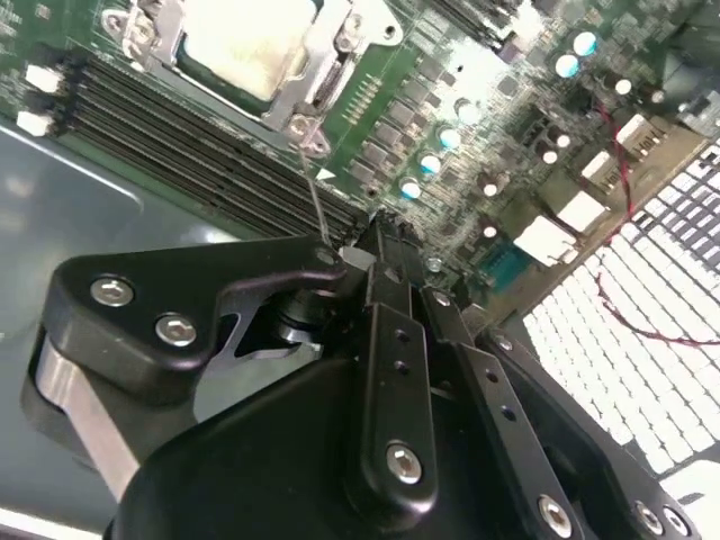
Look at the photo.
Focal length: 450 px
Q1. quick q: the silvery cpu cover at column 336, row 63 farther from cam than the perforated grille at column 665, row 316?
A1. Yes.

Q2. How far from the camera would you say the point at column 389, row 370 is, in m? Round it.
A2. About 0.08 m.

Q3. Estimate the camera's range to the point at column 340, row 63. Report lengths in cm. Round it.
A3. About 18 cm.

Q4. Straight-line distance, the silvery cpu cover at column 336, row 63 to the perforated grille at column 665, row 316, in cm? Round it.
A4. About 15 cm.

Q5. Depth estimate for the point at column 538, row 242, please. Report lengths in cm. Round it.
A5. About 19 cm.

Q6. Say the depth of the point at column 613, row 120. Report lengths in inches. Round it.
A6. About 7 in.

